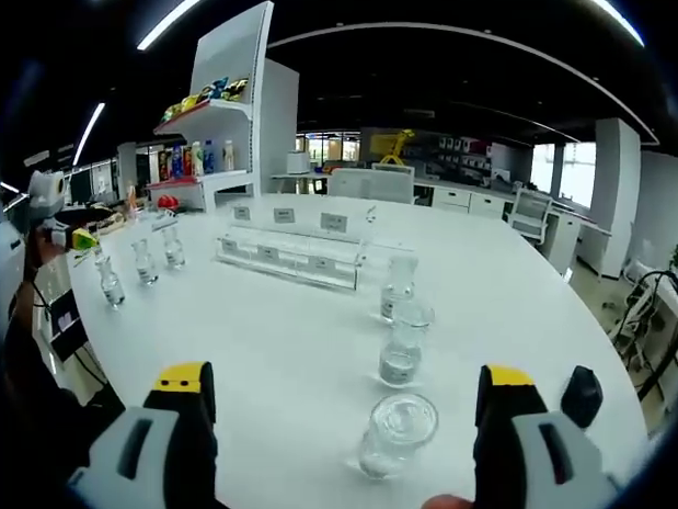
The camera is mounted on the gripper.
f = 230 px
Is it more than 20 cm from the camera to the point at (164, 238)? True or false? True.
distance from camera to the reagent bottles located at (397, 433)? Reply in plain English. Somewhere near 9.1 cm.
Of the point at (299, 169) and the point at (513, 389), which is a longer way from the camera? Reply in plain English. The point at (299, 169) sits farther back.
